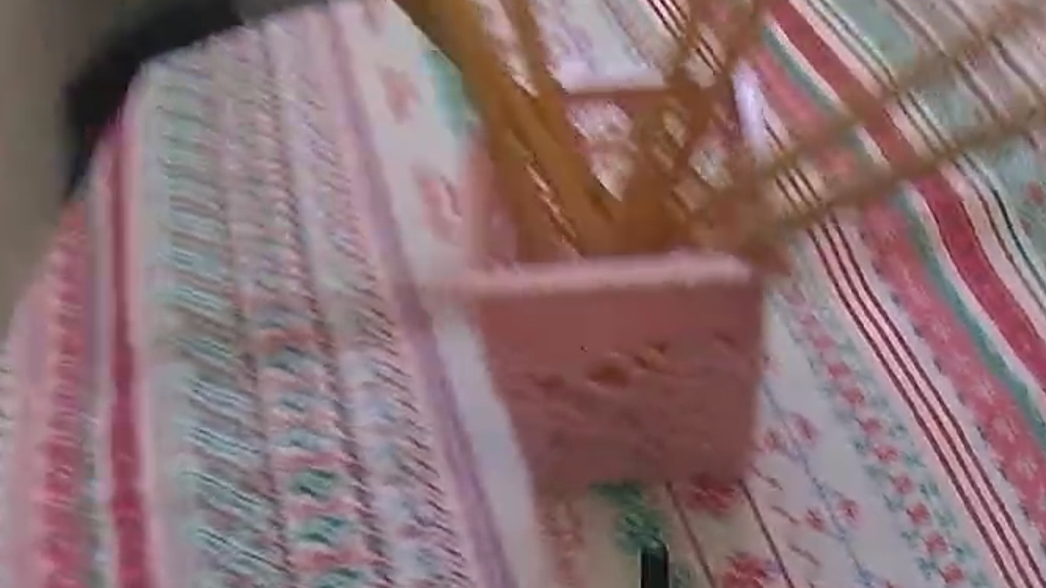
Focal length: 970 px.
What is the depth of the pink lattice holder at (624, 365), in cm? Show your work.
True size ≈ 6.8 cm
Opposite edges: (477, 323), (763, 317)
Size in the image = sqrt((763 - 477)^2 + (323 - 317)^2) = 286 px
Depth = focal length * true size / size in the image = 970 * 6.8 / 286 = 23.1 cm
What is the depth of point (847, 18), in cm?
41.3
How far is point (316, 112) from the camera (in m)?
0.389
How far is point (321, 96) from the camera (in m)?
0.395
